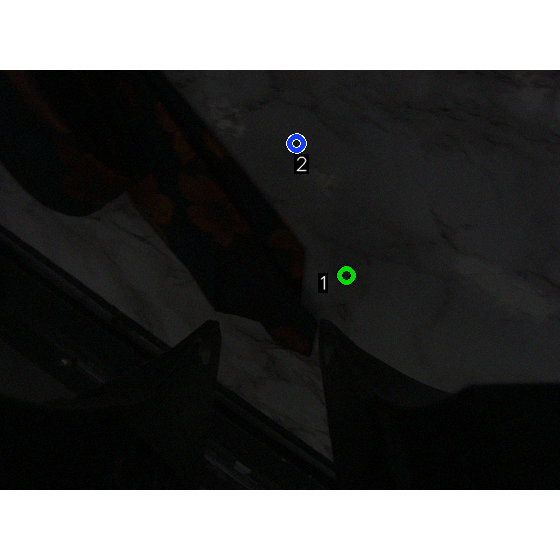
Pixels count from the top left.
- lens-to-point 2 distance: 6.6 in
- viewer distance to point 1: 7.4 in
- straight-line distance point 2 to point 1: 2.9 in
